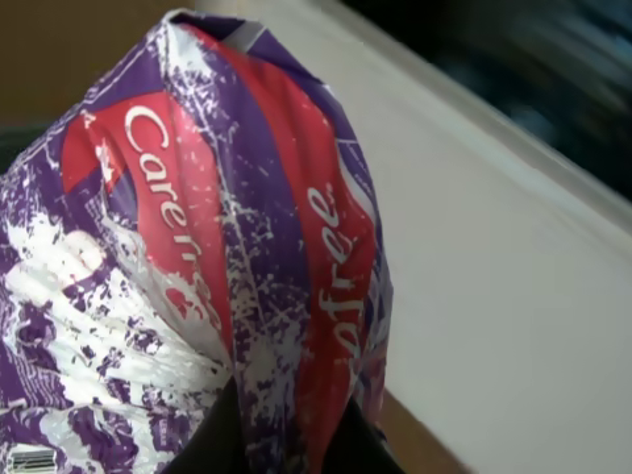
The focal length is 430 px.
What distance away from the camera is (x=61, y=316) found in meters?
0.10

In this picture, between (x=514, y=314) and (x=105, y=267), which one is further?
(x=514, y=314)

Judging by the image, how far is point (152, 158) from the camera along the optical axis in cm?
8.4

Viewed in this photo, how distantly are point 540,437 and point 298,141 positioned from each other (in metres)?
0.58

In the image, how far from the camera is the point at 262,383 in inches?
2.79

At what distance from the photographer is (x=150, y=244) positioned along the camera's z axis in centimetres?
8.7

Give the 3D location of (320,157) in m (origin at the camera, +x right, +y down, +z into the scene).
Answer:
(0.001, -0.015, 0.083)

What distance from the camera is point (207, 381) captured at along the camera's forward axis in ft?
0.31

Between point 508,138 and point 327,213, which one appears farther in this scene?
point 508,138

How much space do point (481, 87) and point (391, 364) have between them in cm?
37.5

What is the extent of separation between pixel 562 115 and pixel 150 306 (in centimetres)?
44.5

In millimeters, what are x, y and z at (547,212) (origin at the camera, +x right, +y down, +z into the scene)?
(221, -23, 427)

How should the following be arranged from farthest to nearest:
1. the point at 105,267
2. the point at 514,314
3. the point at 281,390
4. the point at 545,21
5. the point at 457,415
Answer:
the point at 457,415
the point at 514,314
the point at 545,21
the point at 105,267
the point at 281,390

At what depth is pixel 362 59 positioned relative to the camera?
1.542 feet

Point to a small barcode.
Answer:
(33, 460)

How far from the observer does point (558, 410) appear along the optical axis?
496 mm

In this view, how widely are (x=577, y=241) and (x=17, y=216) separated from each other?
0.45 m

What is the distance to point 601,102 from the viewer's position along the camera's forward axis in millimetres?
404
